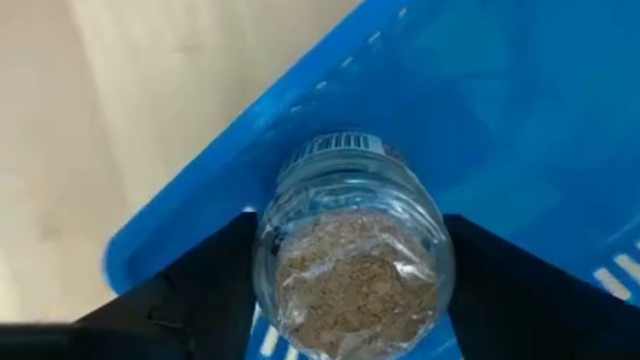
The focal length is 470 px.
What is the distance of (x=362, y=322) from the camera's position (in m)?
0.087

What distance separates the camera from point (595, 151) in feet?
0.445

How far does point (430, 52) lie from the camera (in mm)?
127

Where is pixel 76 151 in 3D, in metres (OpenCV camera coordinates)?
(-0.076, -0.009, 0.143)

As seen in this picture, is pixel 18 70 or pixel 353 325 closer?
pixel 353 325

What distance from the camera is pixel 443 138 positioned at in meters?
0.135

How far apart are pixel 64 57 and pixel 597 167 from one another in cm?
15.8

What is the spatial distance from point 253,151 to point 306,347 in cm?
6.7

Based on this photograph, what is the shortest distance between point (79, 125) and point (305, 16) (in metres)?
0.076

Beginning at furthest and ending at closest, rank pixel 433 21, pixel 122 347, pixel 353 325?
1. pixel 433 21
2. pixel 353 325
3. pixel 122 347

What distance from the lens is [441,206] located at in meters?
0.142

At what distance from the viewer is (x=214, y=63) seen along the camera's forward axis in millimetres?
133

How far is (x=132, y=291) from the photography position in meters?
0.068

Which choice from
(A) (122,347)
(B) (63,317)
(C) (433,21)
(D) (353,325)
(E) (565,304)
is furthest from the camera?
(B) (63,317)

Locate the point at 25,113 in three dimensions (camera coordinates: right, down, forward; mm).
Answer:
(-91, -20, 139)

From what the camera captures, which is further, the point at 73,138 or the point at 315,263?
the point at 73,138

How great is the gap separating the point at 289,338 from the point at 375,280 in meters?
0.020

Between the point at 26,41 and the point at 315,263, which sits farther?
the point at 26,41

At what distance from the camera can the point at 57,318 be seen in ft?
0.529

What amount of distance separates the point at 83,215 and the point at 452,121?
0.387 ft

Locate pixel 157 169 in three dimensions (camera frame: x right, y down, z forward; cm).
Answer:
(-5.0, -0.3, 14.3)

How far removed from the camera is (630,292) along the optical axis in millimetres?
147
